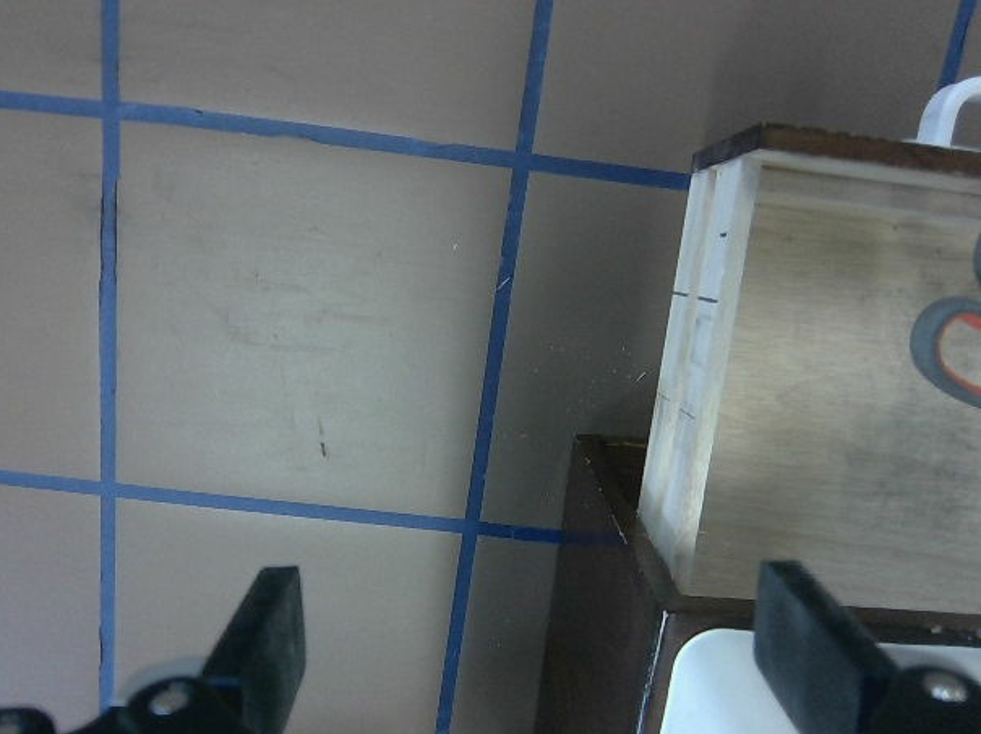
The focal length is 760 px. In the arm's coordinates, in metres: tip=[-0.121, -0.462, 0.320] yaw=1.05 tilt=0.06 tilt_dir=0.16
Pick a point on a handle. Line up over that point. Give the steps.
Handle: pixel (942, 109)
Spot straight below the gripper: (485, 320)
Error right in the image ≈ 0.180 m
Error up in the image ≈ 0.106 m
Image right, in the arm's axes = (cos(yaw), sin(yaw)) = (cos(1.05), sin(1.05)) = (0.498, 0.867)
Image up, in the arm's axes = (-sin(yaw), cos(yaw)) = (-0.867, 0.498)
Move = error right × image right + error up × image up = 0.180 × (0.498, 0.867) + 0.106 × (-0.867, 0.498) = (-0.002, 0.209) m
Target = tip + move = (-0.121, -0.462) + (-0.002, 0.209) = (-0.123, -0.253) m
Length of the move = √((-0.002)² + 0.209²) = 0.209 m
Lined up already (within 0.02 m)? 0.209 ≥ 0.02, so no
